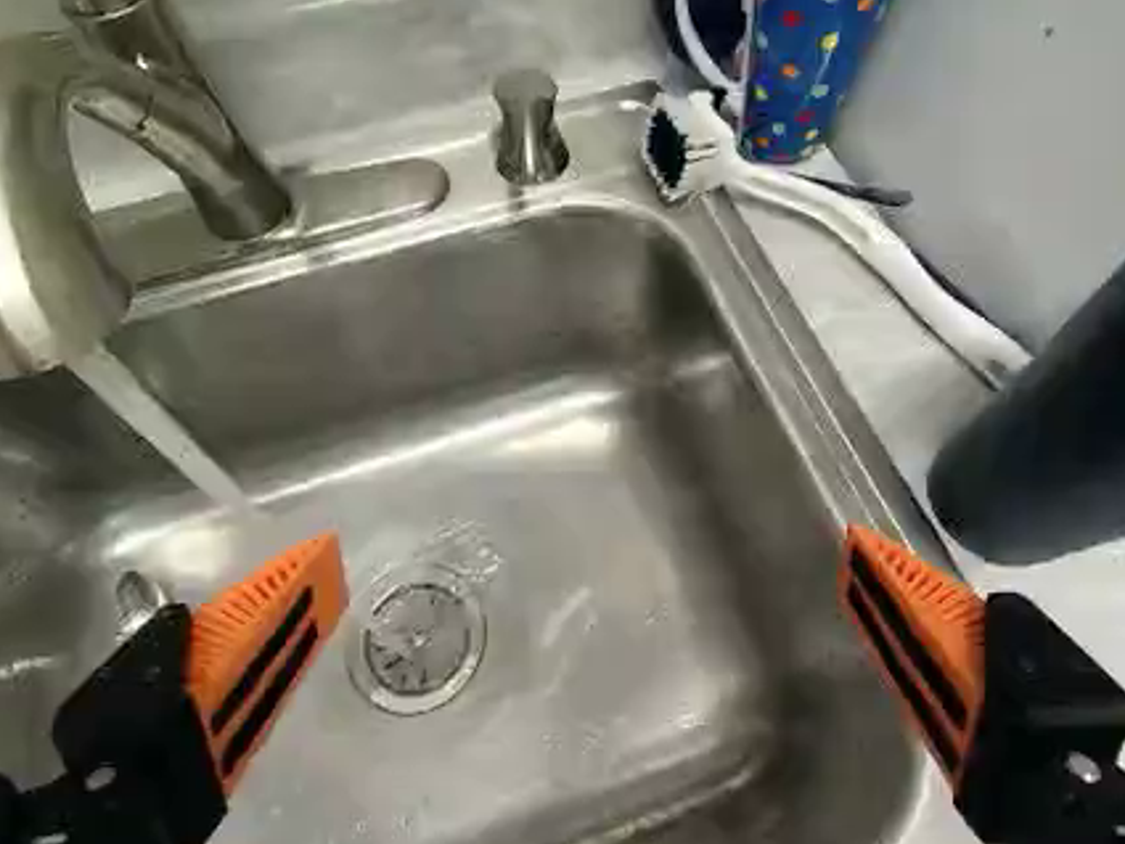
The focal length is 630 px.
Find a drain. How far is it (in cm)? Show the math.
Pixel: (416, 654)
Opposite edges: (353, 648), (483, 648)
Apparent size = 483 − 353 = 130 px
True size ≈ 10.5 cm
Depth = focal length × true size / apparent size = 630 × 10.5 / 130 = 50.9 cm
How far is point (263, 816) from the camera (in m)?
0.453
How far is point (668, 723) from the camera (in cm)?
46.7
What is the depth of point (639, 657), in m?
0.493
